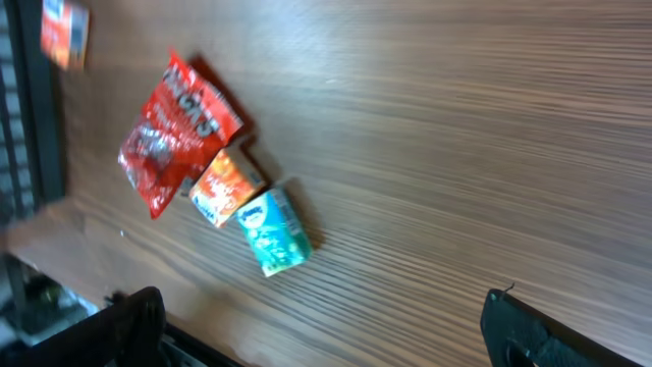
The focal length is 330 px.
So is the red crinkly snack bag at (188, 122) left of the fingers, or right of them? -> Left
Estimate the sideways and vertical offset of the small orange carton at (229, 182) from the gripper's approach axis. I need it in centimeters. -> Left by 9.1 centimeters, then down by 6.1 centimeters
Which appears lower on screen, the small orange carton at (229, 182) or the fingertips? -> The fingertips
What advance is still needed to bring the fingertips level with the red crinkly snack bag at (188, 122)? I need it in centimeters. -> 24.6 centimeters
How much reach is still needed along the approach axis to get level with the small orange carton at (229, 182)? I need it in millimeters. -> 217 millimeters
